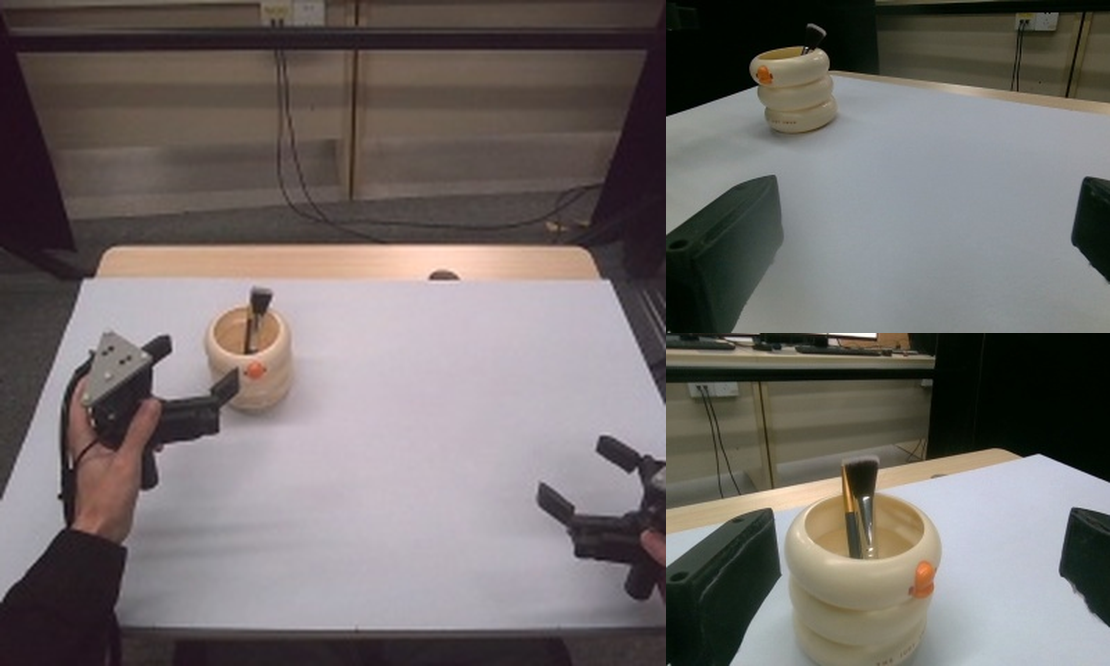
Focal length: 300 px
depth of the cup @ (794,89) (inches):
15.1
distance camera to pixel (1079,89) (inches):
52.5
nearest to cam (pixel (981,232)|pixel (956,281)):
pixel (956,281)
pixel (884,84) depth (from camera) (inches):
22.4
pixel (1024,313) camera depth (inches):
6.7
